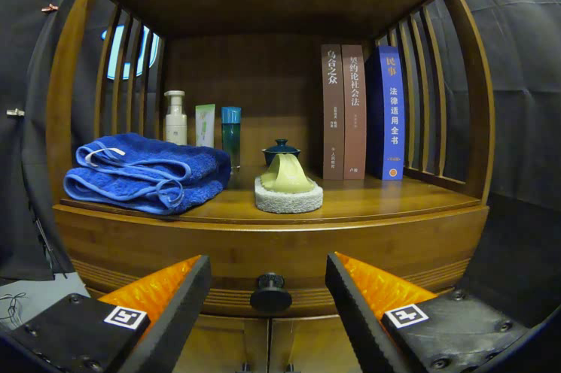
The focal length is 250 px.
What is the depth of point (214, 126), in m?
0.47
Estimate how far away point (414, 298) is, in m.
0.08
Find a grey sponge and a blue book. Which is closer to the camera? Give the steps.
Grey sponge: pixel (275, 202), depth ≈ 23.8 cm
Blue book: pixel (382, 67), depth ≈ 36.9 cm
Compare the depths: 23.8 < 36.9
Closer to the camera: grey sponge
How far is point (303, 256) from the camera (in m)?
0.21
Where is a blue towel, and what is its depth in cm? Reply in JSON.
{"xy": [122, 185], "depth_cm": 22.4}
